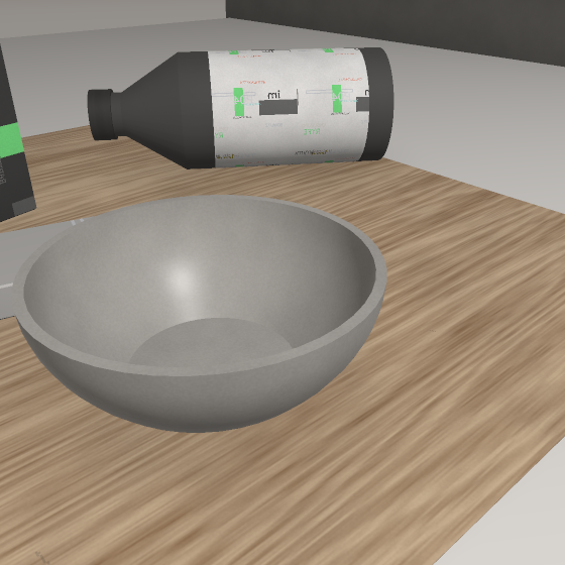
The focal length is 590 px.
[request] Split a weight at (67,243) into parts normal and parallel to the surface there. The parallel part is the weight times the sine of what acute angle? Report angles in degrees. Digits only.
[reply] 85
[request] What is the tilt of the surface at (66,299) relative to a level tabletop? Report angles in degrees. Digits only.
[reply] 63
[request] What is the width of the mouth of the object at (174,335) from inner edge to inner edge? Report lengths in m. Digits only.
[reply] 0.10
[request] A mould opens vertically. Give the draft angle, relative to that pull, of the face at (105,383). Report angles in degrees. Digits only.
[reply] 7
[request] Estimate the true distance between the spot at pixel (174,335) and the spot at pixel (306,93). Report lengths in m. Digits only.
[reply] 0.19
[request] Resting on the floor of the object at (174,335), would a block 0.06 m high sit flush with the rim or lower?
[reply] No.
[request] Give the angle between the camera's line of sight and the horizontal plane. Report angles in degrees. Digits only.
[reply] 30
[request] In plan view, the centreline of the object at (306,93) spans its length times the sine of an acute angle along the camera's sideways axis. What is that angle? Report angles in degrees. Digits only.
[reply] 82
